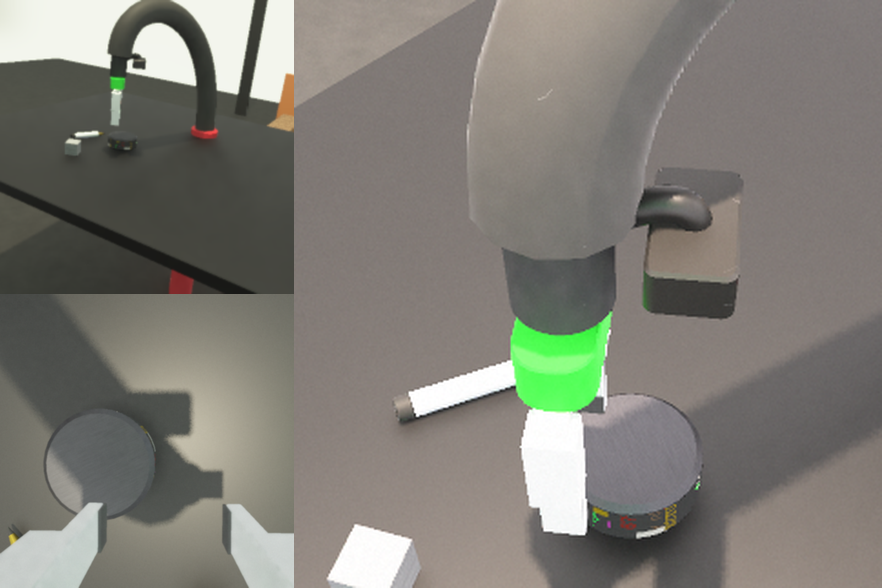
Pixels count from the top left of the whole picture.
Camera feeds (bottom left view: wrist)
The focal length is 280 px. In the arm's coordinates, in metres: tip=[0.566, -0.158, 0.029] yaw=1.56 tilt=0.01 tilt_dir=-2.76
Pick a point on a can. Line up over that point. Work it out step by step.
Can: pixel (99, 462)
Spot straight below the gripper: (165, 486)
Offset right in the image: about -0.048 m
Offset up in the image: about 0.024 m
Image right, in the arm's axes = (cos(yaw), sin(yaw)) = (cos(1.56), sin(1.56)) = (0.011, 1.000)
Image up, in the arm's axes = (-sin(yaw), cos(yaw)) = (-1.000, 0.011)
Move = offset right * image right + offset up * image up = -0.048 * (0.011, 1.000) + 0.024 * (-1.000, 0.011) = (-0.025, -0.048) m
New position = tip + move = (0.566, -0.158) + (-0.025, -0.048) = (0.541, -0.206) m
Length of the move = sqrt((-0.025)^2 + (-0.048)^2) = 0.054 m
Lined up to begin with (within 0.02 m)? 0.054 >= 0.02, so no
